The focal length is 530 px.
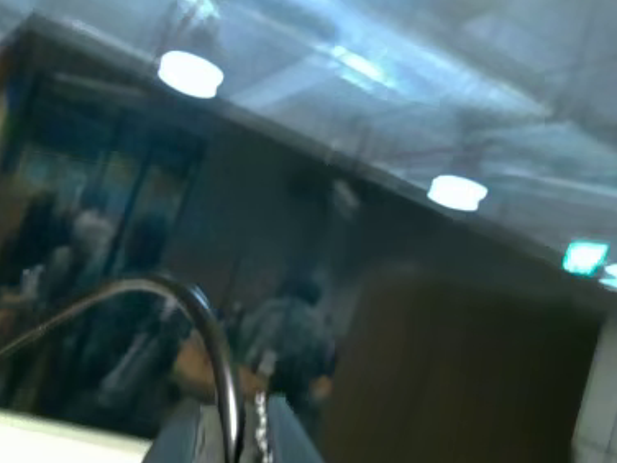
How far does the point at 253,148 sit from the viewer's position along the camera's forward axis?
2.787ft

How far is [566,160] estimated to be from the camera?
1.206 metres

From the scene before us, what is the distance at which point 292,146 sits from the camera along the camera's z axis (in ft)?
2.870

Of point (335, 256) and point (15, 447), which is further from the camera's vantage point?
point (335, 256)

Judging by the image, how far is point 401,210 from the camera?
3.109 feet

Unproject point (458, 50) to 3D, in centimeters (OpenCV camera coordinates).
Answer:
(27.9, -34.4, 106.1)

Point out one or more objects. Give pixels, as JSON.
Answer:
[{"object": "thin black cable", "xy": [35, 330]}]

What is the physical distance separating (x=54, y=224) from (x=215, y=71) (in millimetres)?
365

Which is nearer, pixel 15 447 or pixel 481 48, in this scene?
pixel 15 447

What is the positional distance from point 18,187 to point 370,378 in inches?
24.32

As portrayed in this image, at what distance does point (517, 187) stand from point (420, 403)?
1.638 feet

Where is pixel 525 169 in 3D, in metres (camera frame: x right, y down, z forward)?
(0.439, -0.126, 1.163)

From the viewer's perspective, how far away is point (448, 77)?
41.74 inches

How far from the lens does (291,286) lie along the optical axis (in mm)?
857

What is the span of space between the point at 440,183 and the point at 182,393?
0.634 meters

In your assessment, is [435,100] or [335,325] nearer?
[335,325]

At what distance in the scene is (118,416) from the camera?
0.694m

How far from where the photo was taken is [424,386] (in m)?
0.937
